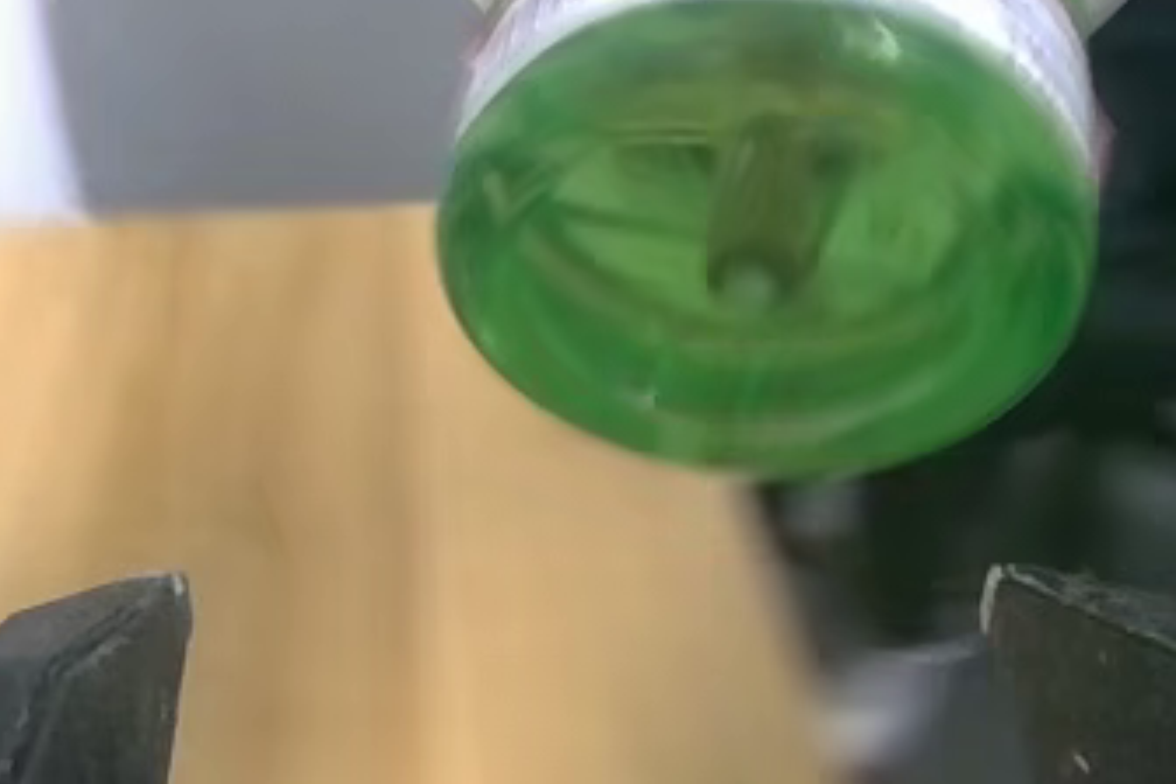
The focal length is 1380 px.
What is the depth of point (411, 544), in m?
0.424
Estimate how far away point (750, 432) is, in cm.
11.0
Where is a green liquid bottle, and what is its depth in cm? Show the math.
Location: (768, 295)
Opposite edges: (456, 162), (1087, 100)
Apparent span = sqrt((1087 - 456)^2 + (162 - 100)^2) = 634 px
Physical span ≈ 4.3 cm
Distance = focal length * physical span / apparent span = 1380 * 4.3 / 634 = 9.4 cm
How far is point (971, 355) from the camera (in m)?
0.098
